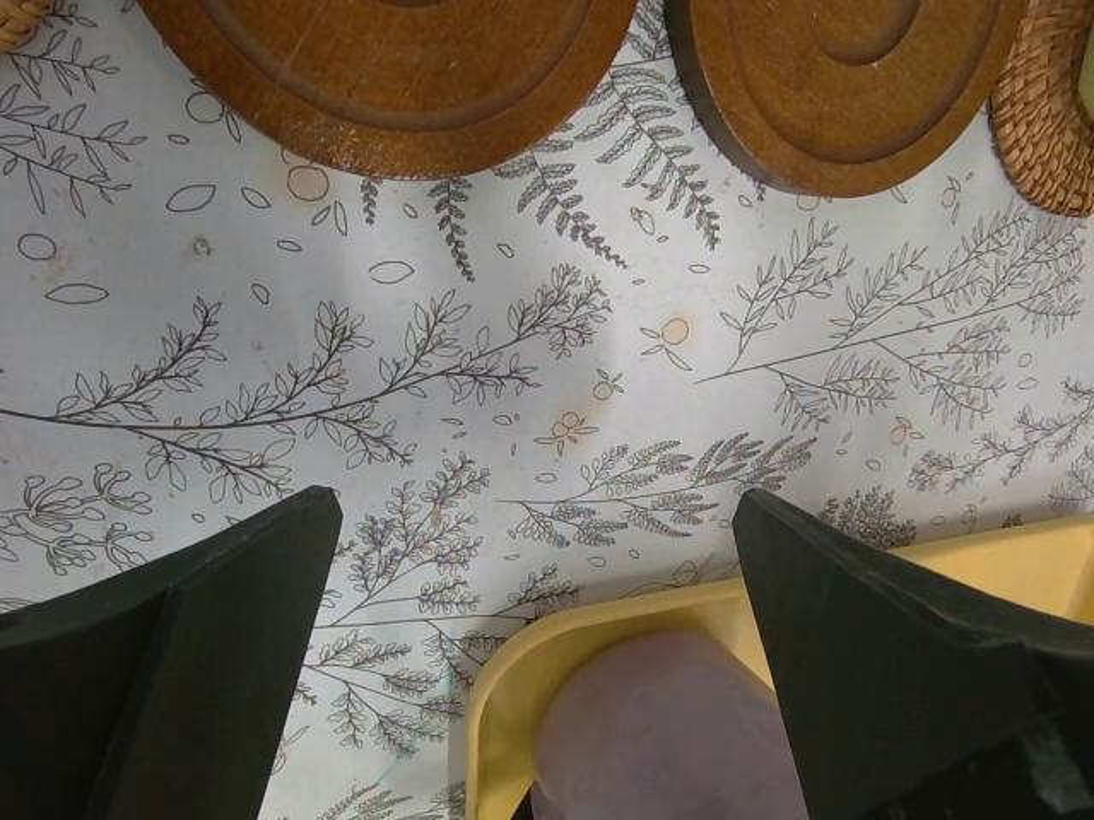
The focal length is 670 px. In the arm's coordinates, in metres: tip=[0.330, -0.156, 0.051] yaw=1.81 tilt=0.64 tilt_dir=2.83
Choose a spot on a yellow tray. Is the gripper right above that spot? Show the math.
Yellow tray: at (1038, 564)
Going straight down, the gripper lands at: (482, 439)
Gap right in the image ≈ 0.253 m
Gap up in the image ≈ -0.091 m
Image right, in the arm's axes = (cos(yaw), sin(yaw)) = (cos(1.81), sin(1.81)) = (-0.237, 0.972)
Image up, in the arm's axes = (-sin(yaw), cos(yaw)) = (-0.972, -0.237)
Move = gap right × image right + gap up × image up = 0.253 × (-0.237, 0.972) + (-0.091) × (-0.972, -0.237) = (0.028, 0.267) m
New position = tip + move = (0.330, -0.156) + (0.028, 0.267) = (0.358, 0.111) m
Distance to move = √(0.028² + 0.267²) = 0.268 m
Lined up (within 0.02 m)? 0.268 ≥ 0.02, so no
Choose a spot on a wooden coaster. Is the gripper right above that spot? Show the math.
Wooden coaster: at (833, 98)
Going straight down, the gripper lands at: (482, 439)
Gap right in the image ≈ 0.096 m
Gap up in the image ≈ 0.091 m
Image right, in the arm's axes = (cos(yaw), sin(yaw)) = (cos(1.81), sin(1.81)) = (-0.237, 0.972)
Image up, in the arm's axes = (-sin(yaw), cos(yaw)) = (-0.972, -0.237)
Move = gap right × image right + gap up × image up = 0.096 × (-0.237, 0.972) + 0.091 × (-0.972, -0.237) = (-0.111, 0.072) m
New position = tip + move = (0.330, -0.156) + (-0.111, 0.072) = (0.219, -0.084) m
Distance to move = √((-0.111)² + 0.072²) = 0.132 m
Lined up (within 0.02 m)? 0.132 ≥ 0.02, so no
